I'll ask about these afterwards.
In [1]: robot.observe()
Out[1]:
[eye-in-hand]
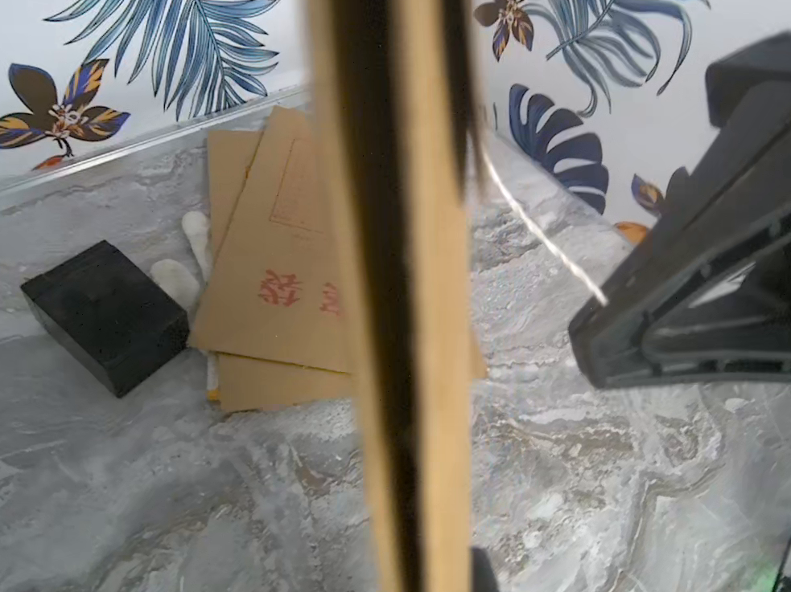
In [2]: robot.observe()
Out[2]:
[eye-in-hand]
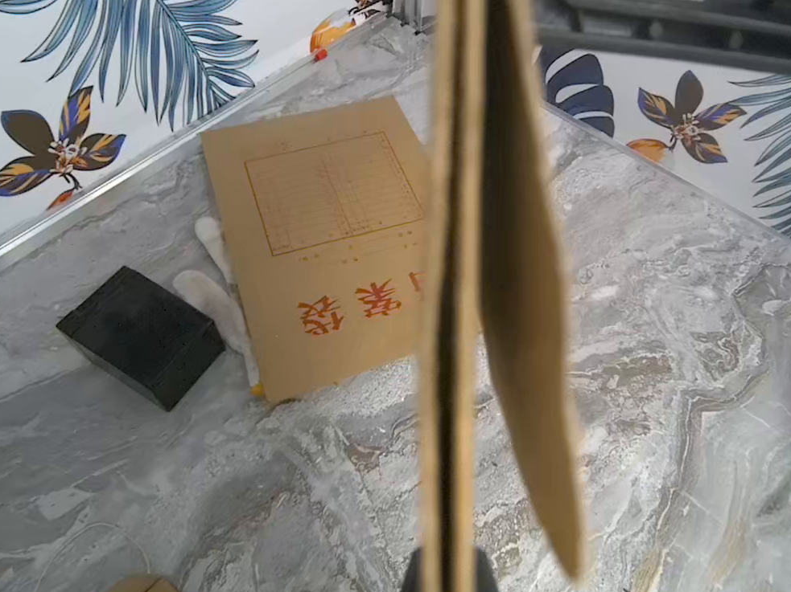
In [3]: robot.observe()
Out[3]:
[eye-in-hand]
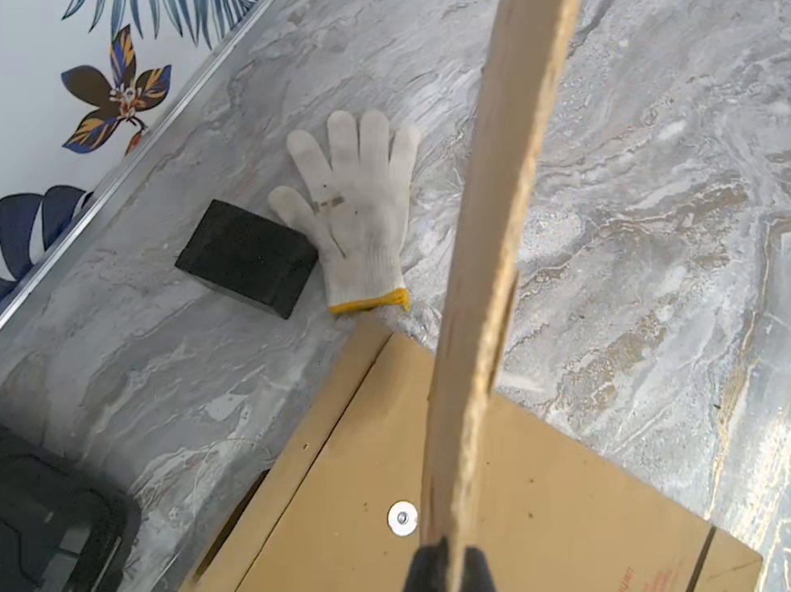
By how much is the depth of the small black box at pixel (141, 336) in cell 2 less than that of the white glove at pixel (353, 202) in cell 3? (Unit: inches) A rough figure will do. 4 inches.
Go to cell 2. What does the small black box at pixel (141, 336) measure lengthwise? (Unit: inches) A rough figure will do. 4 inches.
